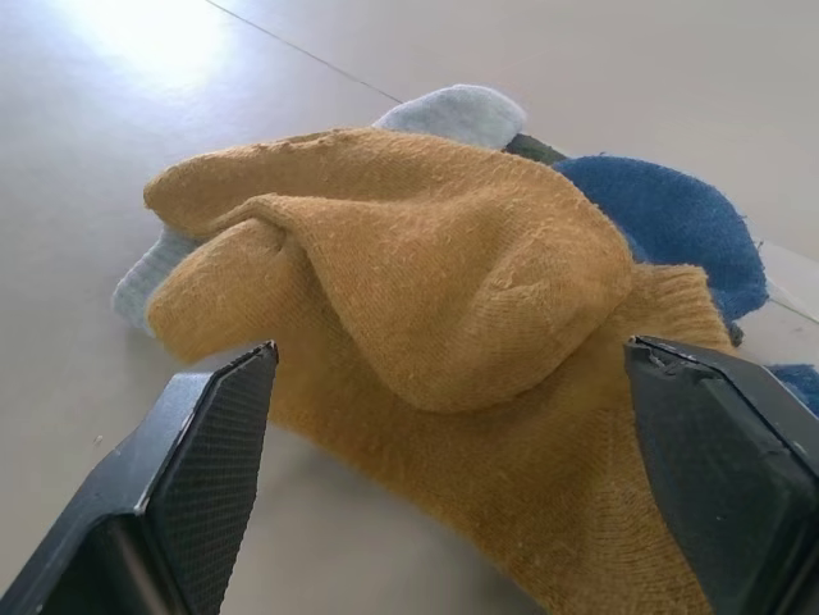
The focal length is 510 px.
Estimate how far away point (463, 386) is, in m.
0.111
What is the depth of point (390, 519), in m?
0.120
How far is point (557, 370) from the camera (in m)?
0.114
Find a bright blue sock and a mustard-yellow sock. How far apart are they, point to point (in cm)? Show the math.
Bright blue sock: at (666, 213), depth ≈ 15.9 cm
Mustard-yellow sock: at (435, 308), depth ≈ 11.7 cm
Difference across the image ≈ 8.2 cm
Depth difference = 15.9 - 11.7 = 4.2 cm
Total distance = √(difference across the image² + depth difference²) = √(8.2² + 4.2²) = 9.2 cm
